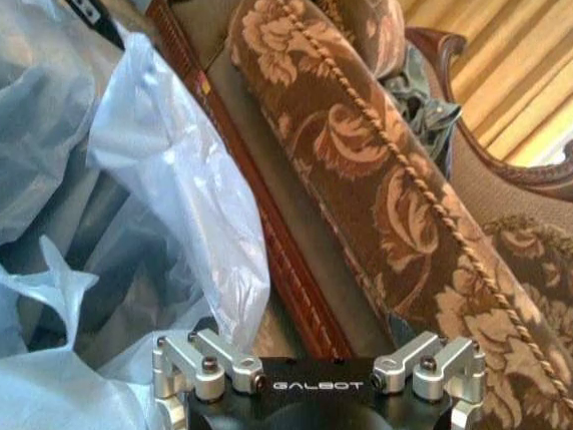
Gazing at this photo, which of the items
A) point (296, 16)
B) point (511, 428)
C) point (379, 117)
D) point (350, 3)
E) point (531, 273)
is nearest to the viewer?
point (511, 428)

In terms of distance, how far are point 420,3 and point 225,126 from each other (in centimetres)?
197.6

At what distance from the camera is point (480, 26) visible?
2.036 m

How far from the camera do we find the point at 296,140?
0.682 metres

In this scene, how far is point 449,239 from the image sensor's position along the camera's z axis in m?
0.564

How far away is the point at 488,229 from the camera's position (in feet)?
3.505

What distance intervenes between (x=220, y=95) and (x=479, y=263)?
66.7 centimetres

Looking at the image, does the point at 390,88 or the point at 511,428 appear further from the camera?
the point at 390,88

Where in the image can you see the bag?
(182,178)

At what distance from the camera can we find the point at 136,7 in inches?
48.08

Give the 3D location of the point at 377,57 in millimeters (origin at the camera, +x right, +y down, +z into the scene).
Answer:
(264, -343, 946)

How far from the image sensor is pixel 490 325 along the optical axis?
526 mm

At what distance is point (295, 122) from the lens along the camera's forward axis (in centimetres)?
68.5

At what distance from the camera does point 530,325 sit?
20.68 inches

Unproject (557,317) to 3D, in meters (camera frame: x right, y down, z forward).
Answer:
(0.811, 0.229, 0.957)

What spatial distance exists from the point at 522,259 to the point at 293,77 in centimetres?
85.8

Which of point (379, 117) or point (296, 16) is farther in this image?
point (296, 16)

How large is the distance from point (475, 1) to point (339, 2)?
69.33 inches
